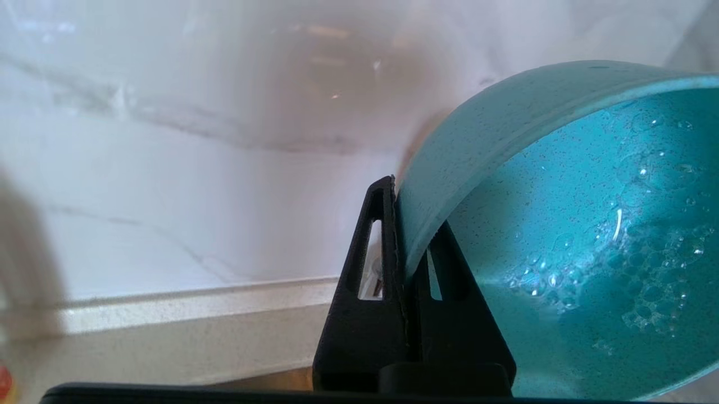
Seen from the camera, the surface at x=353, y=163 lies at a depth of 45.8 cm.
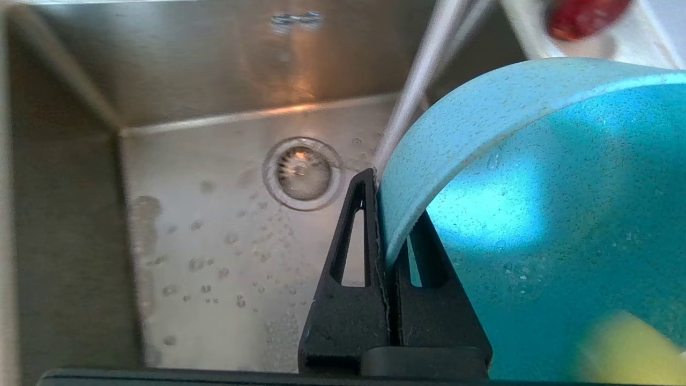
Seen from the camera, the surface at x=553, y=210 lies at a depth of 15.6 cm.
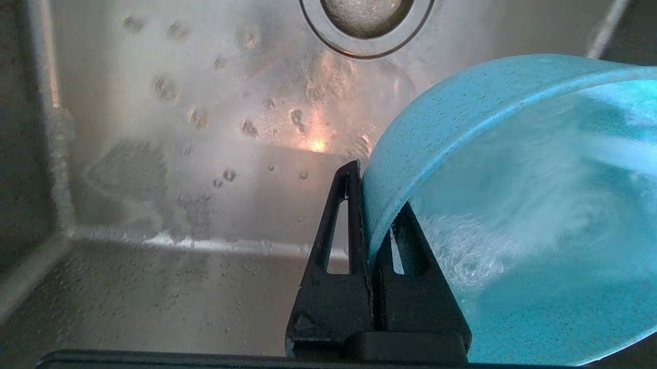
Seen from the camera, the surface at x=312, y=128 lies at a depth of 34.4 cm.
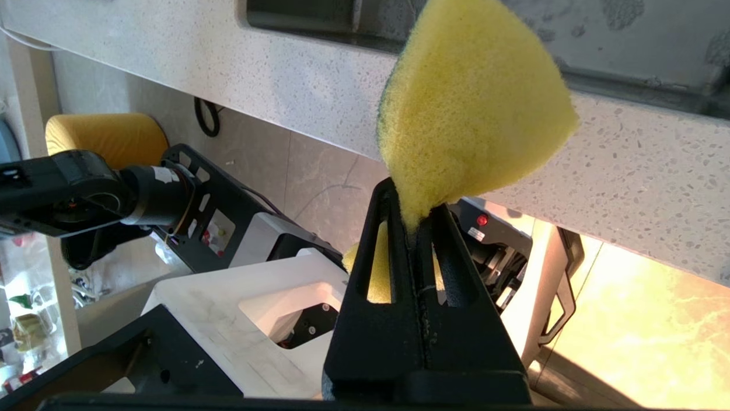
Seen from the camera, the surface at x=218, y=131 lies at a depth of 193.2 cm.
